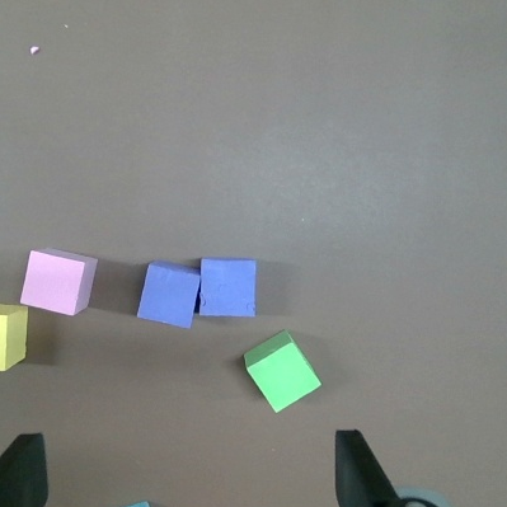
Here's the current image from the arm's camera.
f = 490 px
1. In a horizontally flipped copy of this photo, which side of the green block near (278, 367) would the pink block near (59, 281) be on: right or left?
Right.
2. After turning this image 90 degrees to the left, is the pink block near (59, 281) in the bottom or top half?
Bottom.
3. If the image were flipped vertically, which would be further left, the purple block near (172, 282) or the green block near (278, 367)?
The purple block.
